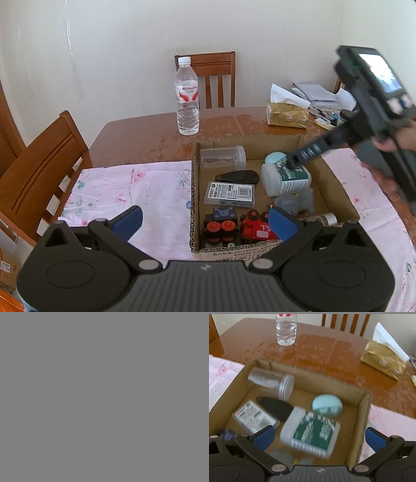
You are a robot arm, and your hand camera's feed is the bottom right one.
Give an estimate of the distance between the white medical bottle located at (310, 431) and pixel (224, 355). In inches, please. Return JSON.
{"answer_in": 15.6}
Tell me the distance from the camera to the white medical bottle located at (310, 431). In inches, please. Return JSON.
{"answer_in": 8.1}
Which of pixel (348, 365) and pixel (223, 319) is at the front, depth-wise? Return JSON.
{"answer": "pixel (348, 365)"}
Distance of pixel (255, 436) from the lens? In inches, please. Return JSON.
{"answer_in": 3.8}
